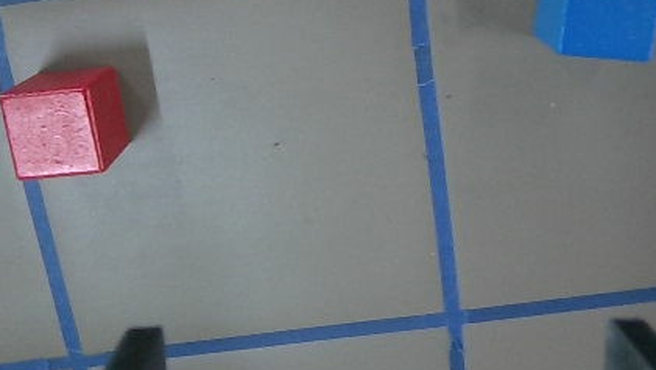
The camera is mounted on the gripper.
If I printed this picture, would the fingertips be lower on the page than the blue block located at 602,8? Yes.
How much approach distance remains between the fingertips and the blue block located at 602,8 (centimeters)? 21.3 centimeters.
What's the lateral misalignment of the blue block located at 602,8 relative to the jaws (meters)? Right by 0.125 meters.
